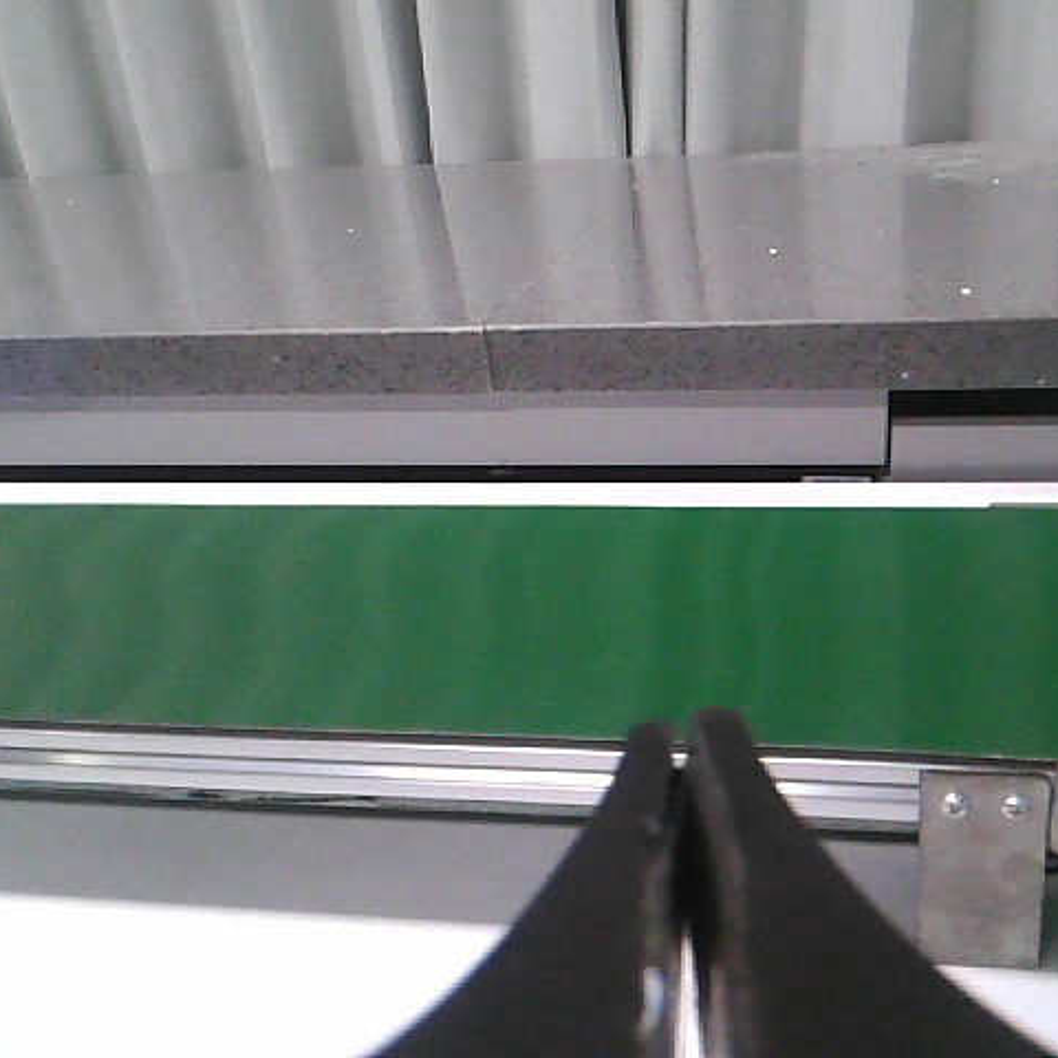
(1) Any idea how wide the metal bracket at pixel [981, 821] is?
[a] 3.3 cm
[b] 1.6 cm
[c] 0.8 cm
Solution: a
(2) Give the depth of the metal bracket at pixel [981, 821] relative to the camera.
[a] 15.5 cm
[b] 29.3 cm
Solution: b
